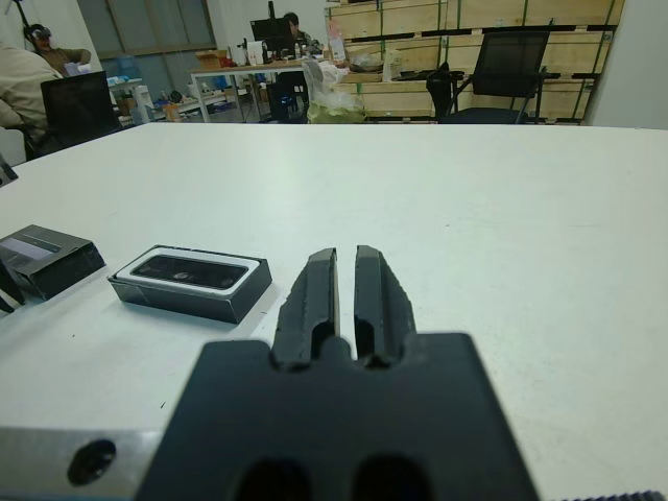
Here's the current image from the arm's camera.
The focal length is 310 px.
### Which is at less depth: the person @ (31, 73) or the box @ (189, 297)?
The box.

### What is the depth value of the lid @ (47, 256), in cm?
About 24.9cm.

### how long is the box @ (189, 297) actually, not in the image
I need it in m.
About 0.109m.

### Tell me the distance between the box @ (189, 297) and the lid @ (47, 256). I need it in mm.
About 149mm.

